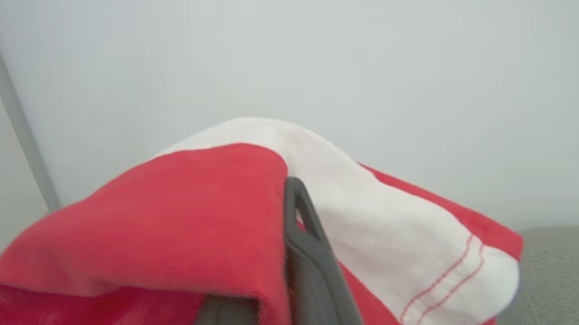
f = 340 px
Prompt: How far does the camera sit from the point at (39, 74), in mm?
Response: 644

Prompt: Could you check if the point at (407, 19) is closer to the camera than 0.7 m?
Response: yes

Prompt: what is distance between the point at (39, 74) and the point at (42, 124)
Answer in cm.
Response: 11.0

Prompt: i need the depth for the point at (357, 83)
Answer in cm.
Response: 49.9

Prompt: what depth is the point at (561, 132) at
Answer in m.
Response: 0.455

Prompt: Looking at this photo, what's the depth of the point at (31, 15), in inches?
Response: 23.3

